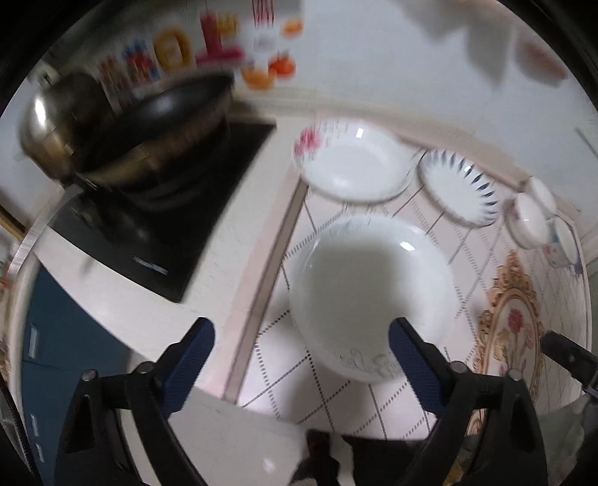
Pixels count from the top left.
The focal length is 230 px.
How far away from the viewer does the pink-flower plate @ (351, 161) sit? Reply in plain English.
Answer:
The pink-flower plate @ (351, 161) sits 42.1 cm from the camera.
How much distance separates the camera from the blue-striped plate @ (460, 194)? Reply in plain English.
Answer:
The distance between the lens and the blue-striped plate @ (460, 194) is 38.0 cm.
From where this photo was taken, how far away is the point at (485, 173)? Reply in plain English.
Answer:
Along the camera's viewing axis, the point at (485, 173) is 40.8 cm out.
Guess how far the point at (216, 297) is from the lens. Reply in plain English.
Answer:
The camera sees the point at (216, 297) at a depth of 32.0 cm.
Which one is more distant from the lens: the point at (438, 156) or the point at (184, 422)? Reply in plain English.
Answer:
Of the point at (438, 156) and the point at (184, 422), the more remote from the camera is the point at (184, 422).
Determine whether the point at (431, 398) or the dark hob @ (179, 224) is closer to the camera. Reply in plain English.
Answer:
Of the point at (431, 398) and the dark hob @ (179, 224), the camera is closer to the point at (431, 398).
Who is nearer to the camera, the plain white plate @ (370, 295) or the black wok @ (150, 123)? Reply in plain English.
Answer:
Comparing how far the plain white plate @ (370, 295) and the black wok @ (150, 123) are from the camera, the nearer is the plain white plate.
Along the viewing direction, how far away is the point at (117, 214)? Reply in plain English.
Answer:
Along the camera's viewing axis, the point at (117, 214) is 39.0 cm out.
